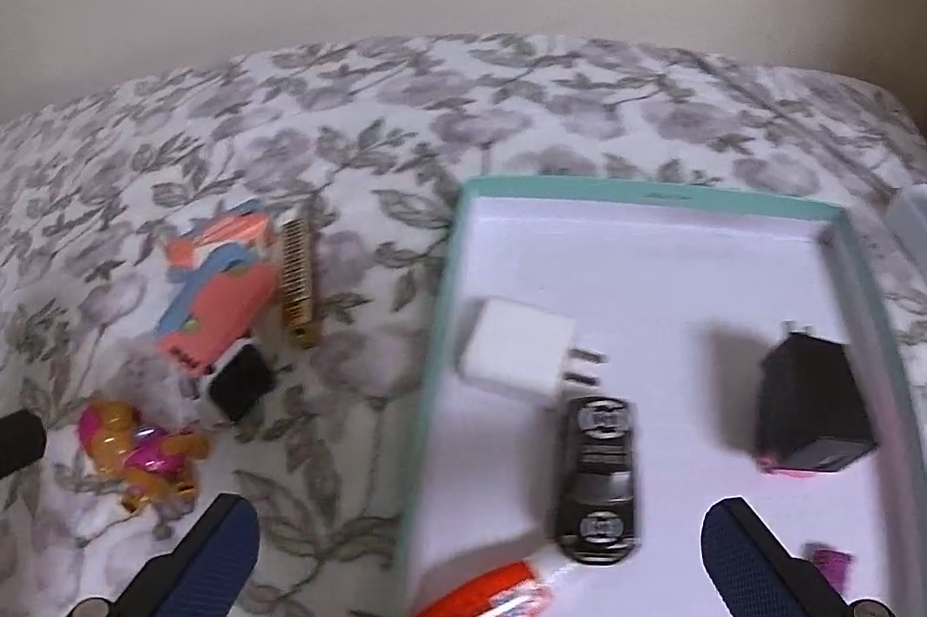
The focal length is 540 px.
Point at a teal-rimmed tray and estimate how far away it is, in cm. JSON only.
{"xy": [641, 186], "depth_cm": 28.0}
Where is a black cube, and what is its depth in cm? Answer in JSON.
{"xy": [240, 386], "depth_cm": 24.7}
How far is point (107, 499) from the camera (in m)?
0.23
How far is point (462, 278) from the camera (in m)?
0.28
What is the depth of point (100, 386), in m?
0.27
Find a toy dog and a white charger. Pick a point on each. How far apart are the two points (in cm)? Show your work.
Toy dog: pixel (145, 452), depth ≈ 22.4 cm
White charger: pixel (519, 352), depth ≈ 22.9 cm
Gap in the image plane ≈ 18.8 cm
Depth gap = 22.9 - 22.4 = 0.5 cm
Straight-line distance = √(gap in the image plane² + depth gap²) = √(18.8² + 0.5²) = 18.8 cm
